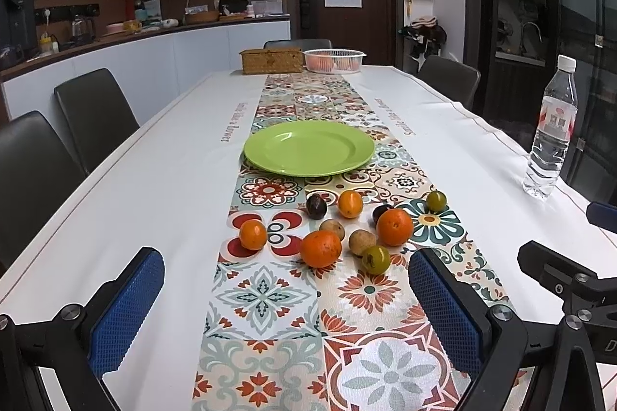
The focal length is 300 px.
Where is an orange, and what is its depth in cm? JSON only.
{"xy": [395, 226], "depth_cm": 28.7}
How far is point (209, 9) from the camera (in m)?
2.13
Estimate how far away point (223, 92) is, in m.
0.96
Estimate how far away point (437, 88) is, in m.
0.92
